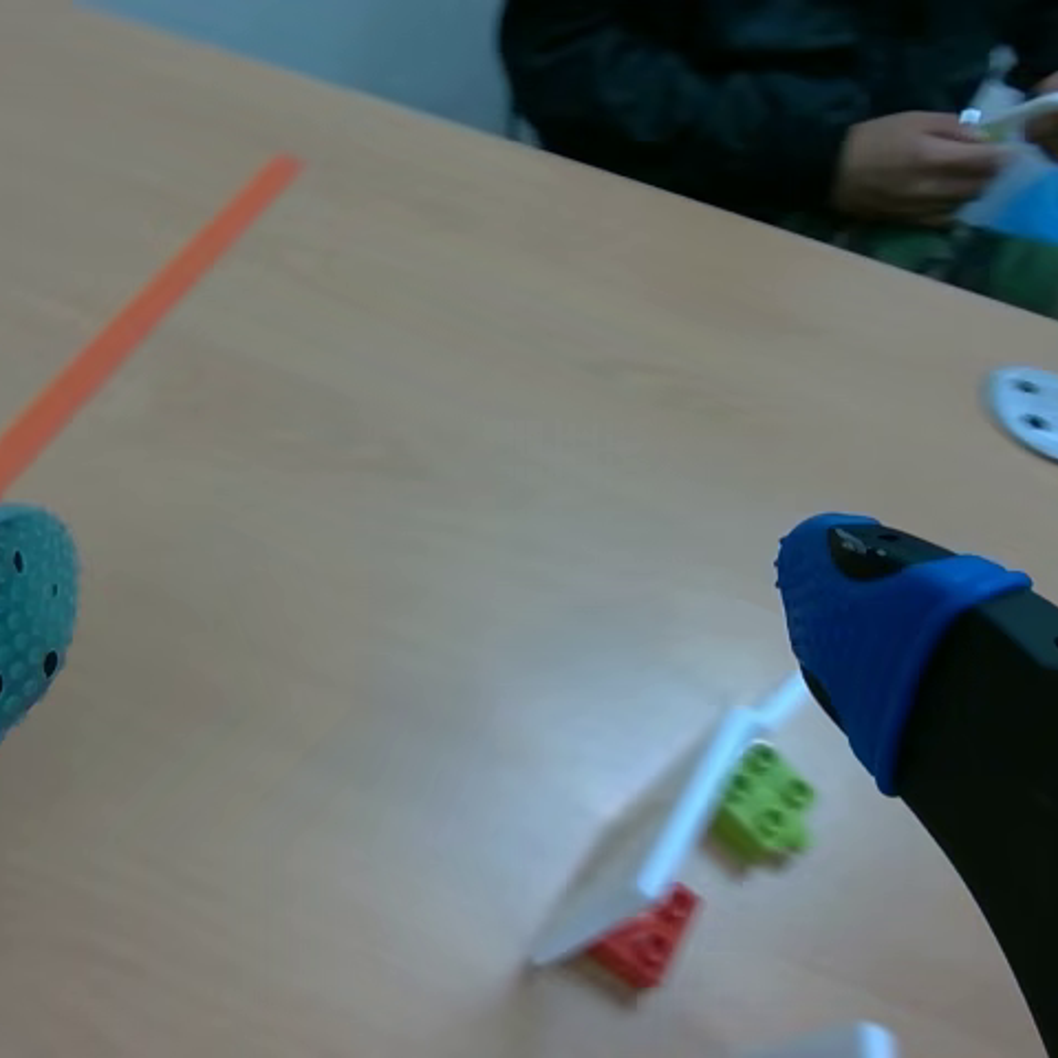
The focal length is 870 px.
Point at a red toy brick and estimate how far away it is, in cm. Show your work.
Position in the image: (644, 937)
Edge pixels: (615, 977), (679, 884)
Apparent size = √((679 - 615)² + (977 - 884)²) = 113 px
True size ≈ 3.6 cm
Distance from the camera = focal length · true size / apparent size = 870 · 3.6 / 113 = 27.7 cm
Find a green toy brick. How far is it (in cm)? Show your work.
Position in the image: (761, 799)
Edge pixels: (743, 857), (794, 769)
Apparent size = √((794 - 743)² + (857 - 769)²) = 102 px
True size ≈ 3.7 cm
Distance from the camera = focal length · true size / apparent size = 870 · 3.7 / 102 = 31.6 cm
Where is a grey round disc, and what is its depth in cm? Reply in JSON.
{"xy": [1056, 417], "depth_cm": 48.2}
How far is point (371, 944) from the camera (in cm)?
27.9
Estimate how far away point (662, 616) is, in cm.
37.4
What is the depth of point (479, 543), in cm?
38.1
